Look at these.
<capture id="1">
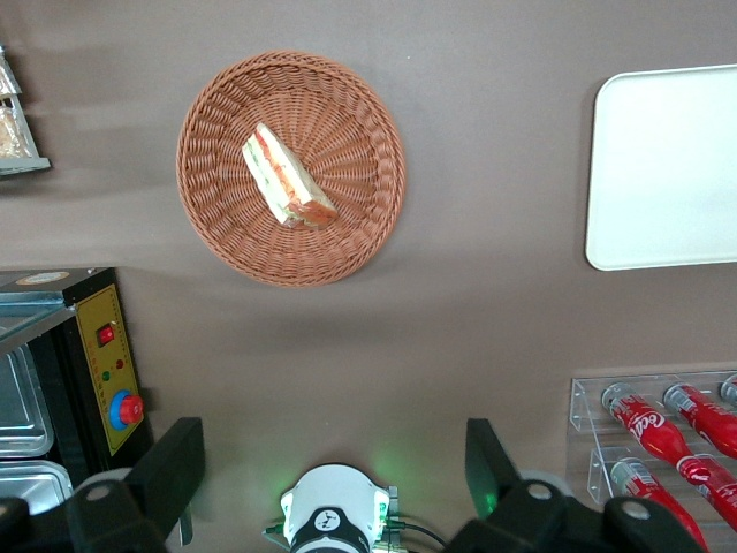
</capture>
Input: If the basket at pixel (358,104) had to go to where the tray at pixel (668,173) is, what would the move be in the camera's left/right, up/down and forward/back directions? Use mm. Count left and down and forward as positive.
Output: [-427, +72, +57]
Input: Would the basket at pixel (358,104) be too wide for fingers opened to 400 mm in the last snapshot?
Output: no
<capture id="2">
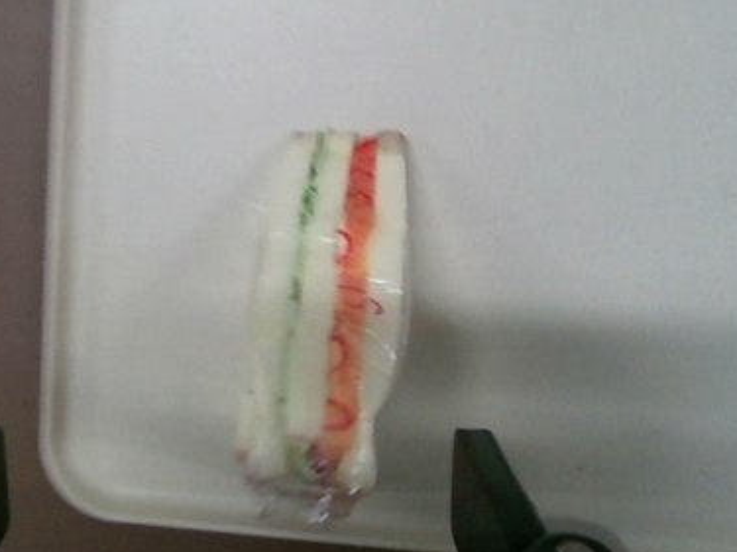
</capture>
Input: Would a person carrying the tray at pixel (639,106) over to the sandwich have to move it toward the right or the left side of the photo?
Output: left
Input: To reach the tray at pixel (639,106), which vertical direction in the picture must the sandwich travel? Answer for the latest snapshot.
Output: up
